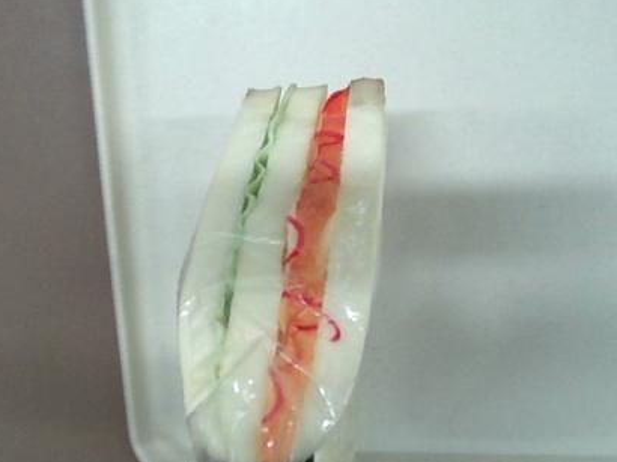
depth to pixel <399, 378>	27.2 cm
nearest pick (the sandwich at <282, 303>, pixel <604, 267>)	The sandwich at <282, 303>
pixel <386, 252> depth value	26.0 cm
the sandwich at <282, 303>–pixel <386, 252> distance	12.2 cm
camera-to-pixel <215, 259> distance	15.4 cm
